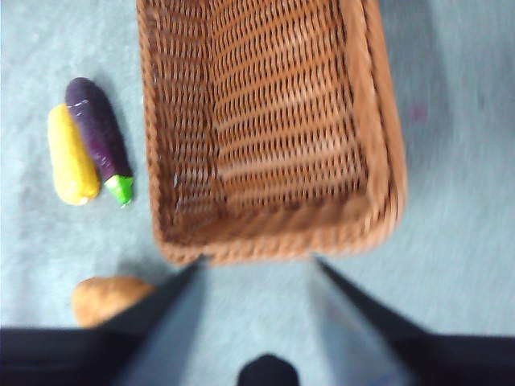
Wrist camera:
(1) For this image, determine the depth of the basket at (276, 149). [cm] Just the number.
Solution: 28.4
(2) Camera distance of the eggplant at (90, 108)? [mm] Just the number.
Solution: 395
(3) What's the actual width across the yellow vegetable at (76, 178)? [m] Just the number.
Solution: 0.042
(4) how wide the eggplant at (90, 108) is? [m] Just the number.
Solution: 0.039
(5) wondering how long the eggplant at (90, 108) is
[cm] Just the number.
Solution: 15.0
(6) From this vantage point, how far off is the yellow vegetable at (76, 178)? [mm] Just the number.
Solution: 405
